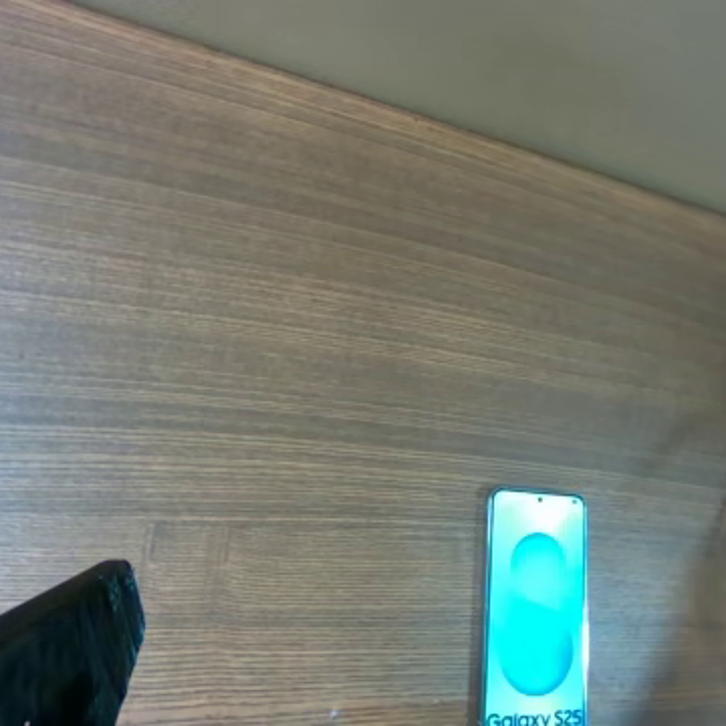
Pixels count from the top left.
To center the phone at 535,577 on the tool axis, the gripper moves 4.5 cm to the right and 22.3 cm down.
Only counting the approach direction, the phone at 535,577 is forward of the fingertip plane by 23.4 cm.
